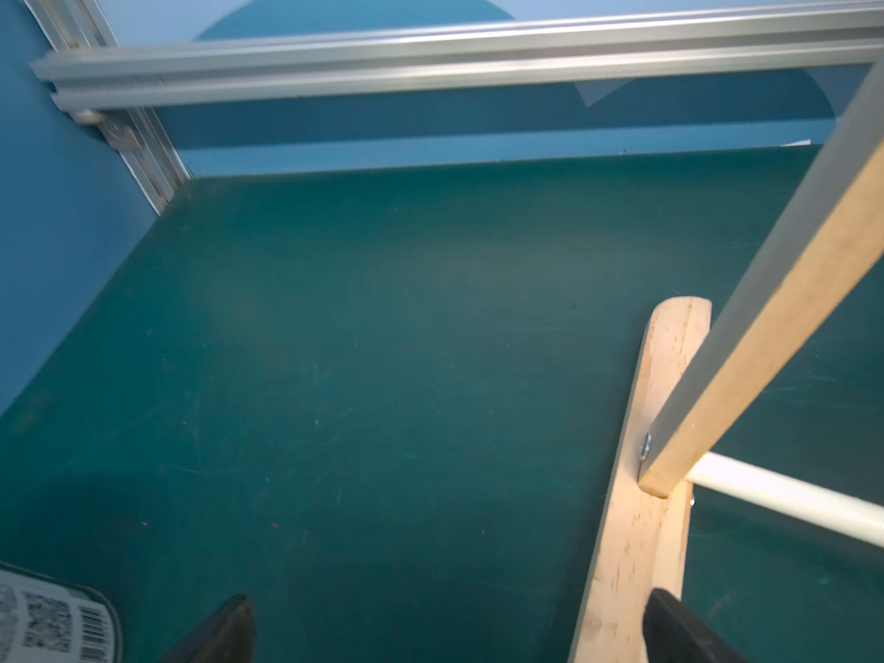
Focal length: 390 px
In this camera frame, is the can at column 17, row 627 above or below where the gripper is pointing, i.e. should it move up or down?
Down
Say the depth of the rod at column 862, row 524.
13.3 centimetres
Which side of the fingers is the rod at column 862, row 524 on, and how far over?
Right 14.2 centimetres
